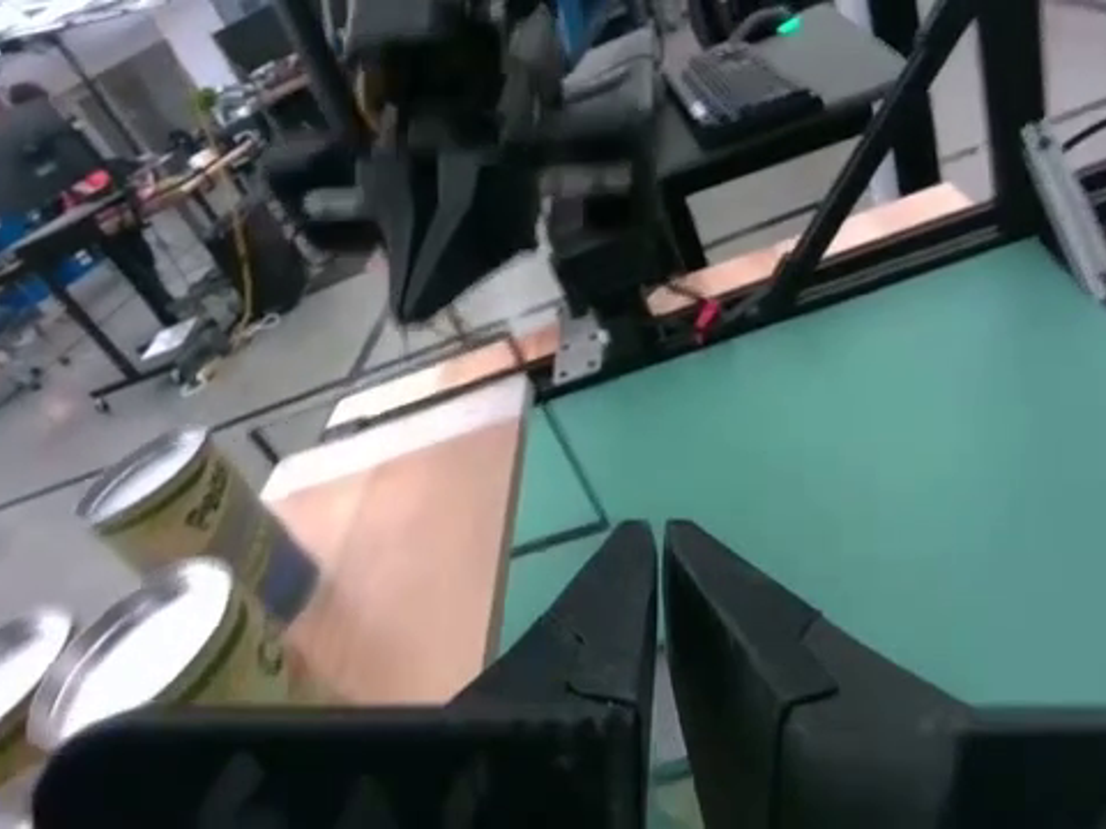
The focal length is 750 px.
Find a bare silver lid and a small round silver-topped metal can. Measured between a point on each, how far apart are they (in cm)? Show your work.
Bare silver lid: pixel (125, 659), depth ≈ 23.0 cm
Small round silver-topped metal can: pixel (180, 645), depth ≈ 22.5 cm
Difference across the image ≈ 2.1 cm
Depth difference = 23.0 - 22.5 = 0.5 cm
Total distance = √(difference across the image² + depth difference²) = √(2.1² + 0.5²) = 2.2 cm
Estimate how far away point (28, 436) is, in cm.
431.1
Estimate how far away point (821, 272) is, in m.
0.708
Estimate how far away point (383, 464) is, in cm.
46.9
